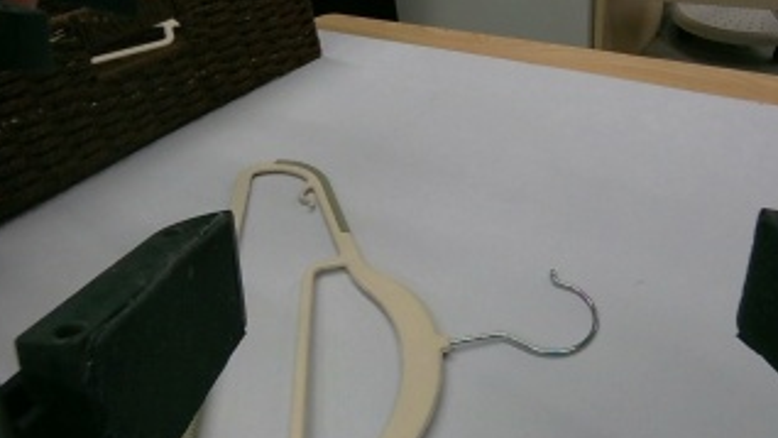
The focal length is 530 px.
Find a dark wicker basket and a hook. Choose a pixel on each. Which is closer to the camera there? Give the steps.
Dark wicker basket: pixel (25, 130), depth ~ 39.6 cm
Hook: pixel (495, 336), depth ~ 26.5 cm
Depths: 26.5 < 39.6
Closer to the camera: hook
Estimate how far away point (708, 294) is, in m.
0.270
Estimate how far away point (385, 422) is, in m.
0.236
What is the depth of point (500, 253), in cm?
31.3
